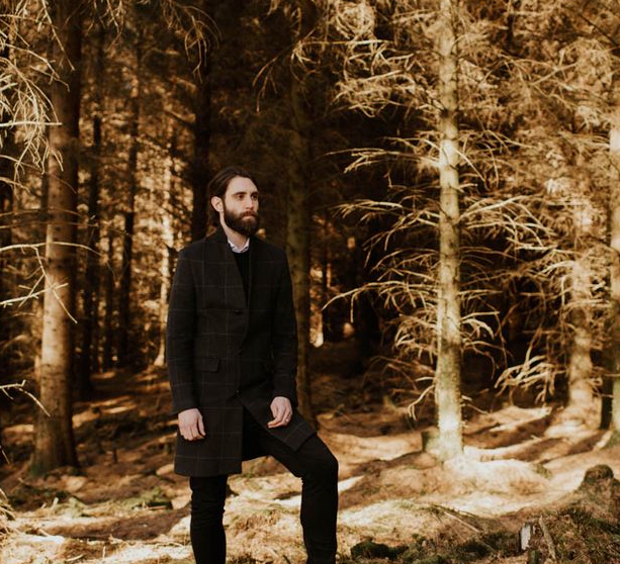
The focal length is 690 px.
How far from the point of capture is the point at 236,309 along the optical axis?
12.3 ft

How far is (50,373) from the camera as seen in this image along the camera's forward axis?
11.5 metres

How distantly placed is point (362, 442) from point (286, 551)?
818 centimetres

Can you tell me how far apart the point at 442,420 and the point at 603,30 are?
655 cm

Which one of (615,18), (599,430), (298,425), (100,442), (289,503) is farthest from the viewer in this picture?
(100,442)

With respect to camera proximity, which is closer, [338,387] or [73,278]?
[73,278]

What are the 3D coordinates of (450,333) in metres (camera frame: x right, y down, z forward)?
(1.97, 0.72, 9.67)

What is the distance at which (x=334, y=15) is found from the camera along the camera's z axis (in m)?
10.4

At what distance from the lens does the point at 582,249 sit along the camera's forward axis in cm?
1230

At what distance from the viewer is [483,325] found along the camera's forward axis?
9.42 metres

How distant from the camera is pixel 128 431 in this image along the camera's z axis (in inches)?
688

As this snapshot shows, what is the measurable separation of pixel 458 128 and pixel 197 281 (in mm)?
7083

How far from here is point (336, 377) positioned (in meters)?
19.6

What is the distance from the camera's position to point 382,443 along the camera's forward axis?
1360cm

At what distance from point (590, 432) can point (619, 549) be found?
32.1ft

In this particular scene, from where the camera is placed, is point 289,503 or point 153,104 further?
point 153,104

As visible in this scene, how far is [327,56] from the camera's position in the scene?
12.1 meters

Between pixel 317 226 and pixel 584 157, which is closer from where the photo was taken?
pixel 584 157

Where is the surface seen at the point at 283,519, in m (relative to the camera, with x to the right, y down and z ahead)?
(-0.24, 2.11, 6.12)

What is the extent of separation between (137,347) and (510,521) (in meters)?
27.7

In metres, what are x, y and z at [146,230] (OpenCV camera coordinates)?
(-5.95, -1.86, 24.77)

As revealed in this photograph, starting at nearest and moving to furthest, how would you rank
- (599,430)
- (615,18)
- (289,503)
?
(289,503)
(615,18)
(599,430)

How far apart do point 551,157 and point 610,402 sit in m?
4.76
